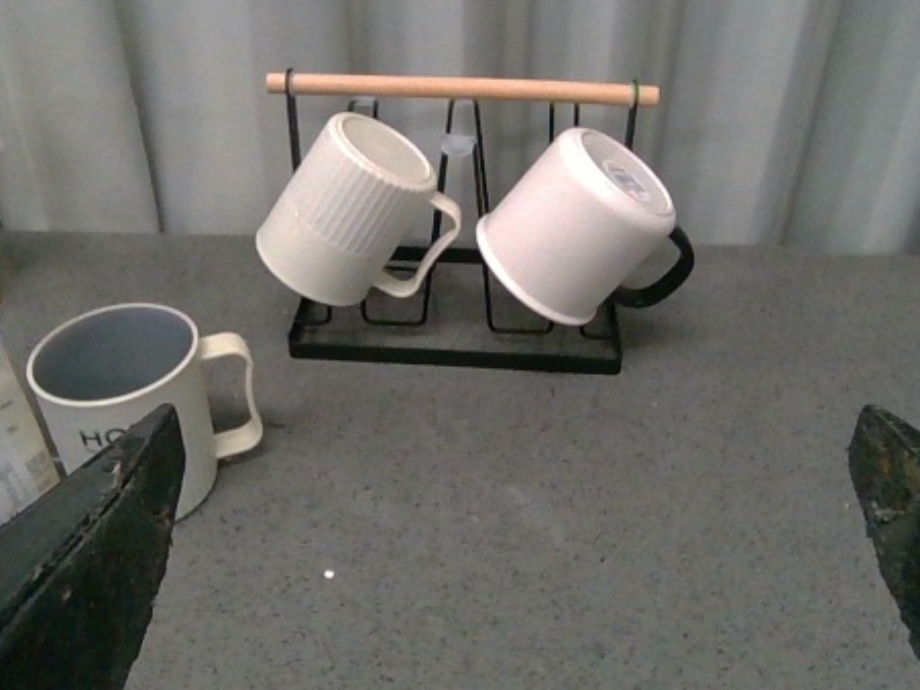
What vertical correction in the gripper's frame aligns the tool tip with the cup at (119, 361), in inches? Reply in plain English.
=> The TCP, moving up or down in the end effector's frame to center on the cup at (119, 361), needs to go 8.3 inches down.
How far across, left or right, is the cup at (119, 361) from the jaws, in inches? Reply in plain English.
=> Measured left/right from the fingertips, the cup at (119, 361) sits 7.2 inches left.
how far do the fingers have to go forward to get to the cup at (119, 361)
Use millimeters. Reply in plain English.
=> Projected onto the approach axis, the distance from the fingertips to the cup at (119, 361) comes to 277 millimeters.
